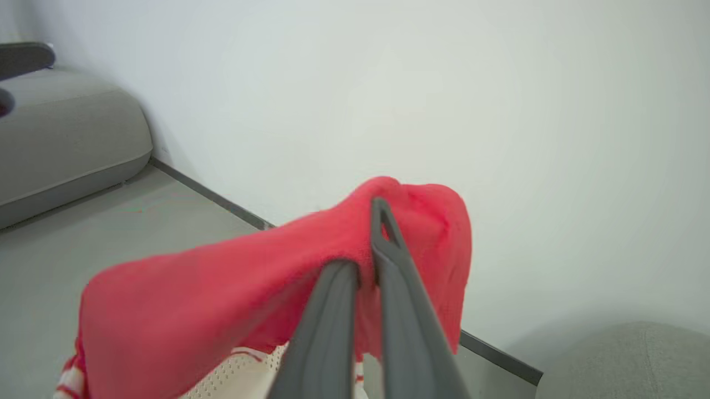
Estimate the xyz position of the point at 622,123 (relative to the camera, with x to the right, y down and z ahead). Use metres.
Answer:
(0.311, -0.087, 0.307)

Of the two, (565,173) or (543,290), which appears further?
(543,290)

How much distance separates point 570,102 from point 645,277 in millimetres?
259

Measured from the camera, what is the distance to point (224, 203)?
3.213ft

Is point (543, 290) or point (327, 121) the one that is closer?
point (543, 290)

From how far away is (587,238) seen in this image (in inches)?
14.83

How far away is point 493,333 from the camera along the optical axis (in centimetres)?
53.9

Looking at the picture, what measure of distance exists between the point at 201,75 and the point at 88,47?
0.583 m

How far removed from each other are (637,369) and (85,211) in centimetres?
137.5

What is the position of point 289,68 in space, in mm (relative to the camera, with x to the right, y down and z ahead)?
(-137, -272, 572)

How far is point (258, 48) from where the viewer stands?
0.599 meters

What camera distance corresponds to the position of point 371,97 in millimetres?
487

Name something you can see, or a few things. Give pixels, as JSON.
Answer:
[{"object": "basket wall", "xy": [244, 379]}, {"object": "cloth", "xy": [222, 300]}]

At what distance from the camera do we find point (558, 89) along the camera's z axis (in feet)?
1.084

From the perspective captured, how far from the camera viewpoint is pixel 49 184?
0.714 m

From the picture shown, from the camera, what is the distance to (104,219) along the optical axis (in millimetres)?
860

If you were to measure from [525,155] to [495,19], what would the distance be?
0.600ft

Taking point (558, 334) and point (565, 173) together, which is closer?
point (565, 173)
